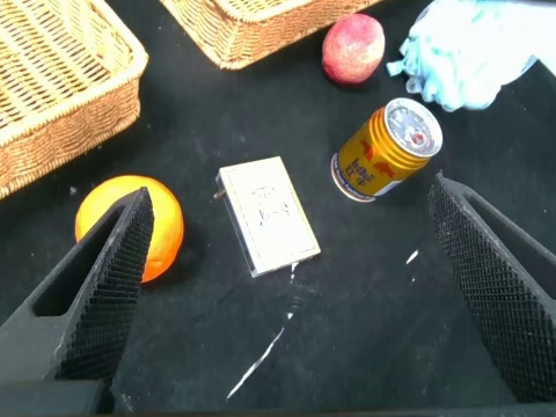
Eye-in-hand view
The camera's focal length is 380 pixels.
est. distance the card box at (268, 216) to pixel (424, 328) (cm)	18
the card box at (268, 216) depth value (cm)	32
pixel (383, 278) depth value (cm)	36
depth of pixel (104, 353) (cm)	8
measured depth of pixel (330, 356) (cm)	31
distance camera to pixel (424, 328) (cm)	36
